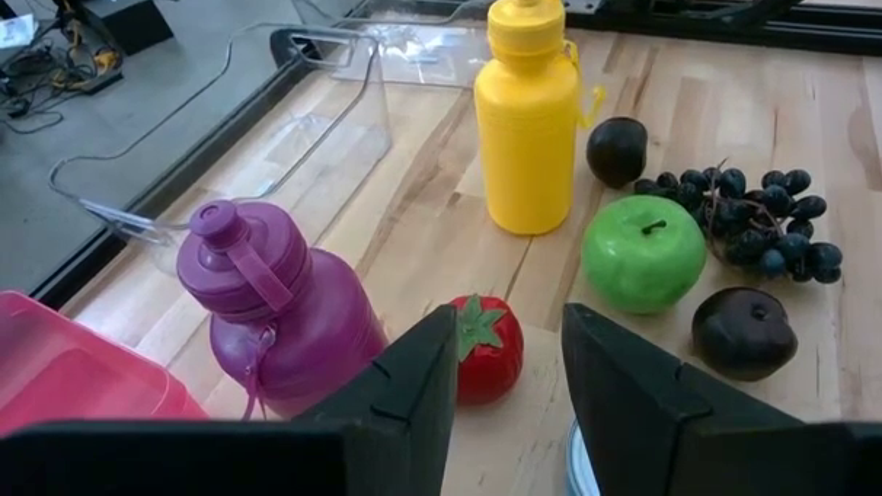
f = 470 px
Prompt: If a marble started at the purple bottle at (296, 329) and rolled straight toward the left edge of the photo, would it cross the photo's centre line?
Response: No.

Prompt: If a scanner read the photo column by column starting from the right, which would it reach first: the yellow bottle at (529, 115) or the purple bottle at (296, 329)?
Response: The yellow bottle.

